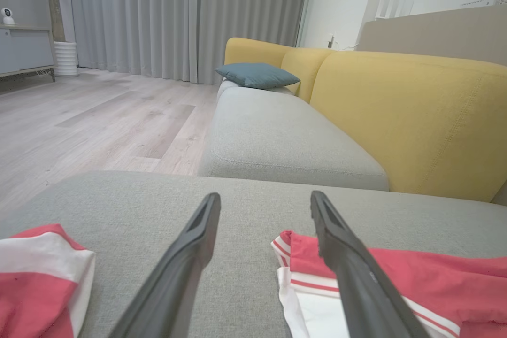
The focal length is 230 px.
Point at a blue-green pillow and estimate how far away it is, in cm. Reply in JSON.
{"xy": [254, 75], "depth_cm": 157.1}
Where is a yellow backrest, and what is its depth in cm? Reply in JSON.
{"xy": [442, 114], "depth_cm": 58.4}
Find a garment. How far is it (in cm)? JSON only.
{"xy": [29, 271], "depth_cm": 16.6}
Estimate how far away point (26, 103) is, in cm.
160.7
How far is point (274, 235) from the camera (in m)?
0.305
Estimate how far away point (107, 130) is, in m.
1.423
